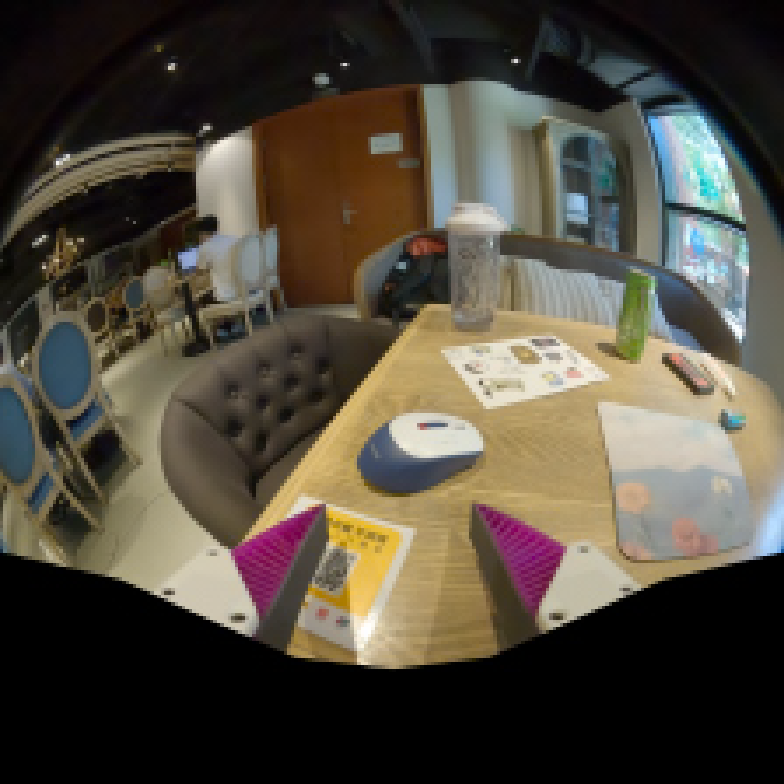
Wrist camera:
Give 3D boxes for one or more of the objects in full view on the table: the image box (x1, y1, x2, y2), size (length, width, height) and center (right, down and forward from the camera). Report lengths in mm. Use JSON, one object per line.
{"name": "blue and white computer mouse", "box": [357, 413, 483, 494], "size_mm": [103, 54, 36], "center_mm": [26, 52, 255]}

